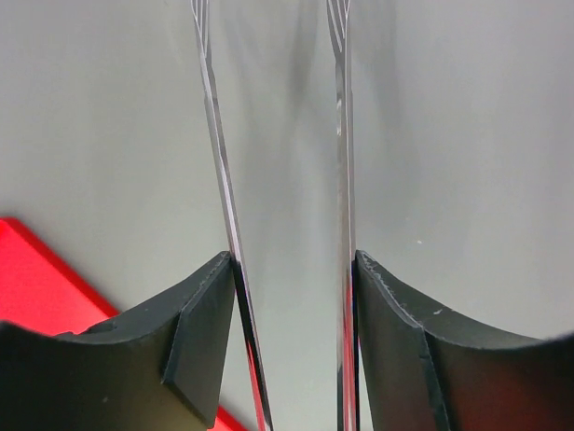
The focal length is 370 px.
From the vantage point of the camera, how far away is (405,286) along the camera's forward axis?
0.104 metres

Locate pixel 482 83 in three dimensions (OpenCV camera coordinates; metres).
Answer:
(0.115, -0.077, 0.210)

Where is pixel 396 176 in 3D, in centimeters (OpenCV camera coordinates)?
(6.6, -2.3, 21.8)

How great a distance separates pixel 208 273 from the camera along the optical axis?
0.116 meters

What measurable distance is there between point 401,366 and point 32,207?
0.834 feet

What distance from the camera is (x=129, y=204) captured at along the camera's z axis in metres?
0.234

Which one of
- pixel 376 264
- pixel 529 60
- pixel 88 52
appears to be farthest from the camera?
pixel 88 52

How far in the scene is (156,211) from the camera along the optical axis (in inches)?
9.17

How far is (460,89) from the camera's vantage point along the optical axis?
211 mm

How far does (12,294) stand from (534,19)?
0.369m

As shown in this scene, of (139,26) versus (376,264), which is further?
(139,26)

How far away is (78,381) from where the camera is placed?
49 mm

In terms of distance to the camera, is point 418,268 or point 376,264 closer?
point 376,264

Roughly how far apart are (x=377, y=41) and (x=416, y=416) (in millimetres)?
203

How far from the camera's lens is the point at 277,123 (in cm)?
22.2

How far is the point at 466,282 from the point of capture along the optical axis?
8.61 inches

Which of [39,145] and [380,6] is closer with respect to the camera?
[380,6]

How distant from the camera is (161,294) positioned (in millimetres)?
99

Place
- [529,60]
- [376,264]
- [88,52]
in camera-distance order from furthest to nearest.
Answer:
[88,52]
[529,60]
[376,264]

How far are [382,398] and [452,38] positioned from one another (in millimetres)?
203

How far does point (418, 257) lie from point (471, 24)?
0.140m

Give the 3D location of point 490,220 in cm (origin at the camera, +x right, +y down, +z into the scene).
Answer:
(12.2, 0.3, 21.5)

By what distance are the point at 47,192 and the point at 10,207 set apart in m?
0.028
